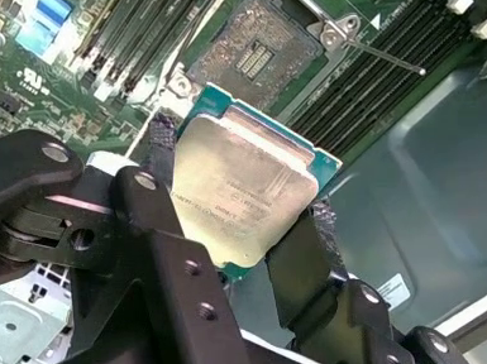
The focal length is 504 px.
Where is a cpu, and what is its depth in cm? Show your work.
Location: (239, 185)
Endpoints: (175, 146), (293, 224)
Apparent span = √((293 - 175)² + (224 - 146)²) = 141 px
True span ≈ 4.3 cm
Depth = focal length · true span / apparent span = 504 · 4.3 / 141 = 15.4 cm
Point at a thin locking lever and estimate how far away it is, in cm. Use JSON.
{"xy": [395, 58], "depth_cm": 27.3}
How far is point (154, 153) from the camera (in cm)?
12.8
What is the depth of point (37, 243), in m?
0.101
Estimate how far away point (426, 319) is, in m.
0.203
